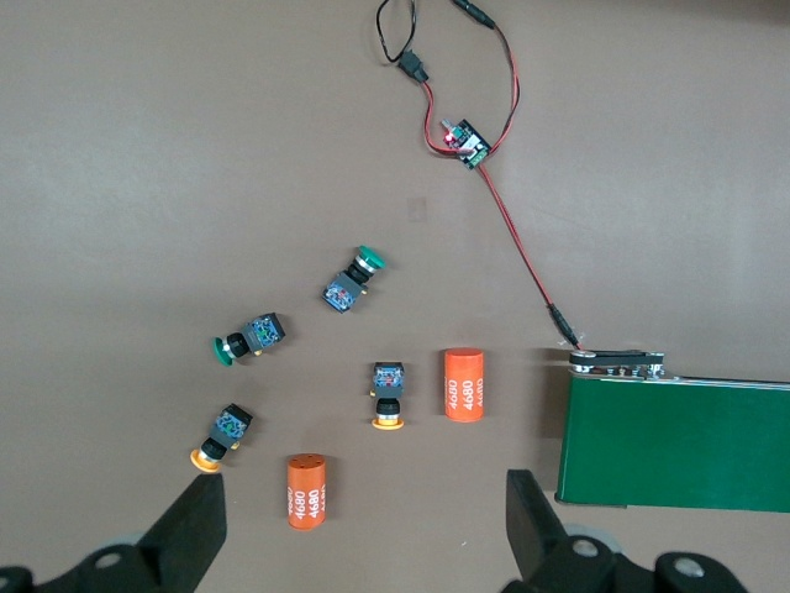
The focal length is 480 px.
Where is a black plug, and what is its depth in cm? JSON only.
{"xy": [410, 62], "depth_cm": 54.6}
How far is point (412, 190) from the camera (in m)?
0.57
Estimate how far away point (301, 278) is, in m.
0.58
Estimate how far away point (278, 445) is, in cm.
61.1
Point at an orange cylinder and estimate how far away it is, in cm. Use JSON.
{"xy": [462, 361], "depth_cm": 55.9}
